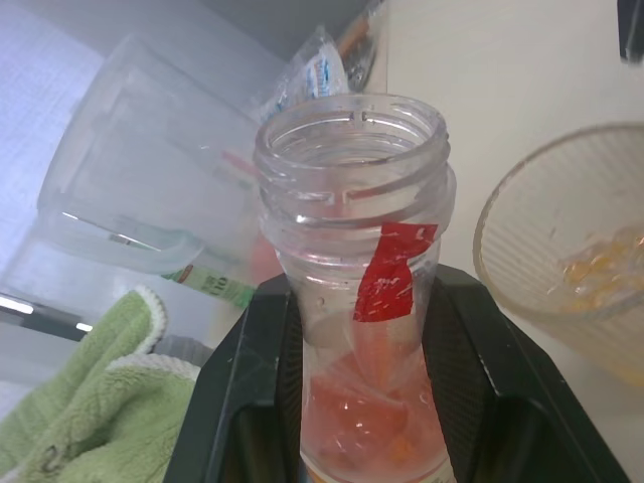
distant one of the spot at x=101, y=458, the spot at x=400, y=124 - The spot at x=101, y=458.
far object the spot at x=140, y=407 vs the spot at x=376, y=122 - The spot at x=140, y=407.
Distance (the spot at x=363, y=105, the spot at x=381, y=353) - 5.2cm.
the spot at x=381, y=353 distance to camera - 8.4cm.
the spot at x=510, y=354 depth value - 6.2cm.
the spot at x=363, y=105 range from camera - 8.3cm.
